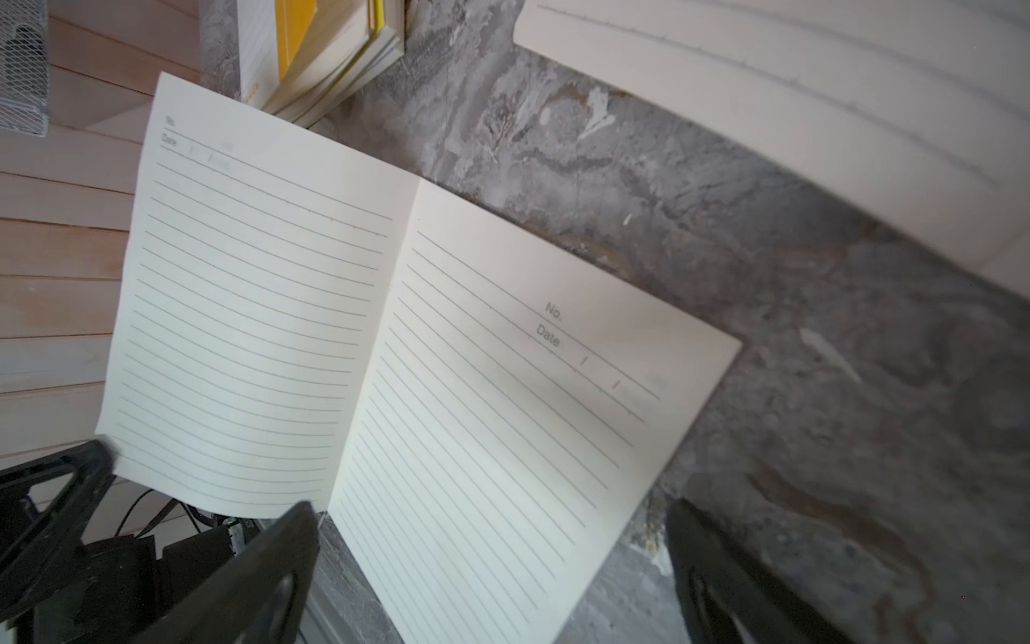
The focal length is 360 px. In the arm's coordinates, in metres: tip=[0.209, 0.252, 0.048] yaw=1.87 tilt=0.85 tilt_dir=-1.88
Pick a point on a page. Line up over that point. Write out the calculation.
Page: pixel (541, 381)
Spot straight below the gripper: (571, 476)
Gap right in the image: about -0.012 m
Gap up in the image: about 0.029 m
Image right, in the arm's axes = (cos(yaw), sin(yaw)) = (cos(1.87), sin(1.87)) = (-0.295, 0.956)
Image up, in the arm's axes = (-sin(yaw), cos(yaw)) = (-0.956, -0.295)
Move = gap right * image right + gap up * image up = -0.012 * (-0.295, 0.956) + 0.029 * (-0.956, -0.295) = (-0.024, -0.020) m
Goal = tip + move = (0.209, 0.252) + (-0.024, -0.020) = (0.185, 0.232) m
Length of the move = sqrt((-0.024)^2 + (-0.020)^2) = 0.031 m
Lined up to begin with (within 0.02 m)? 0.031 >= 0.02, so no
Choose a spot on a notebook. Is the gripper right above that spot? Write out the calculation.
Notebook: pixel (370, 356)
Spot straight below the gripper: (571, 476)
Gap right in the image: about -0.124 m
Gap up in the image: about 0.028 m
Image right, in the arm's axes = (cos(yaw), sin(yaw)) = (cos(1.87), sin(1.87)) = (-0.295, 0.956)
Image up, in the arm's axes = (-sin(yaw), cos(yaw)) = (-0.956, -0.295)
Move = gap right * image right + gap up * image up = -0.124 * (-0.295, 0.956) + 0.028 * (-0.956, -0.295) = (0.010, -0.127) m
Goal = tip + move = (0.209, 0.252) + (0.010, -0.127) = (0.219, 0.125) m
Length of the move = sqrt(0.010^2 + (-0.127)^2) = 0.127 m
Lined up (within 0.02 m)? 0.127 >= 0.02, so no
